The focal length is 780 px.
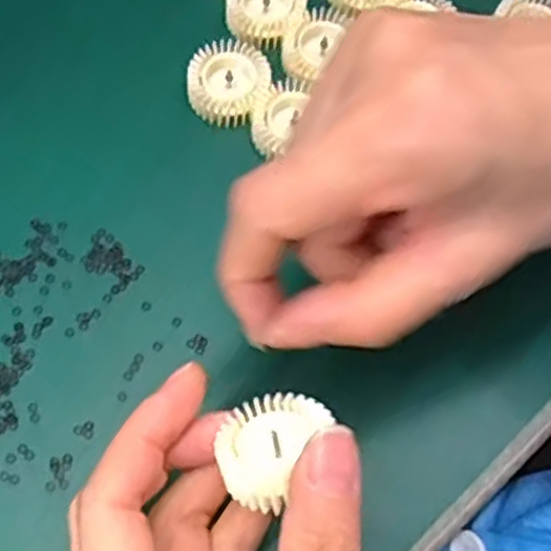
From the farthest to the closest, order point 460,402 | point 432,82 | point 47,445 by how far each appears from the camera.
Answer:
1. point 460,402
2. point 47,445
3. point 432,82

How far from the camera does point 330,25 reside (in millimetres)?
316

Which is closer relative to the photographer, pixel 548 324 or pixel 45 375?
pixel 45 375

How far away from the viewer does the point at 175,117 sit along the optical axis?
0.307m

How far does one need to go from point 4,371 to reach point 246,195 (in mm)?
126

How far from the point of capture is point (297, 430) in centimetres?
20.5

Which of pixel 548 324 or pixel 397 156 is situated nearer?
pixel 397 156

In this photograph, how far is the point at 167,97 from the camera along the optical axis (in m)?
0.310

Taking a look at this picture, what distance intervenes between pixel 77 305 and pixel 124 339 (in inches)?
0.84

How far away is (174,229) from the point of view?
28.7 centimetres

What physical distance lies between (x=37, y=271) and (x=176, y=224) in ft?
0.176

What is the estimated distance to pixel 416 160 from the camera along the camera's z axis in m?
0.168

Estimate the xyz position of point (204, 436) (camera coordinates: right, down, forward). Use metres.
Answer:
(-0.020, 0.044, 0.209)

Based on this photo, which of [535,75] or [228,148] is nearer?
[535,75]

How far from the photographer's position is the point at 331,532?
0.582ft

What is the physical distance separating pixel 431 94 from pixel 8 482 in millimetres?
177

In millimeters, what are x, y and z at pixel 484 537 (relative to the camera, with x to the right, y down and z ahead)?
(99, 125, 371)

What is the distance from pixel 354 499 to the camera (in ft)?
0.600

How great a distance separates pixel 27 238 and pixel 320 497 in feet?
0.515

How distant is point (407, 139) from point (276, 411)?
0.271ft

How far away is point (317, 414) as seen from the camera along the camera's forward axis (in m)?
0.206

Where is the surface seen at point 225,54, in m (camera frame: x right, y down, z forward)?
(-0.020, -0.085, 0.307)

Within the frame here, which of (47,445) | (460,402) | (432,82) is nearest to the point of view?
(432,82)
